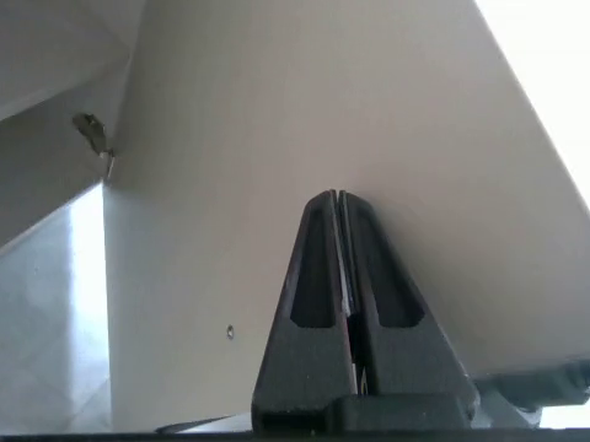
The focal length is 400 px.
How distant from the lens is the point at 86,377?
67.7 centimetres

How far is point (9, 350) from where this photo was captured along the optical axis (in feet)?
2.05

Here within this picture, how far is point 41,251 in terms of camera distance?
27.17 inches

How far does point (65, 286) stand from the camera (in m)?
0.70

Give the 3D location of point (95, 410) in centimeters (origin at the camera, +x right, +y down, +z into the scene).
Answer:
(-33.2, 31.7, 67.1)

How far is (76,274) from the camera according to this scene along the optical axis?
0.71 m

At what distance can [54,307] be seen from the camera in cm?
68.1

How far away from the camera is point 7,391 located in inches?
23.93

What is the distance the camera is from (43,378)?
640mm

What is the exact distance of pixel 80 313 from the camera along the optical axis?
70.0 cm
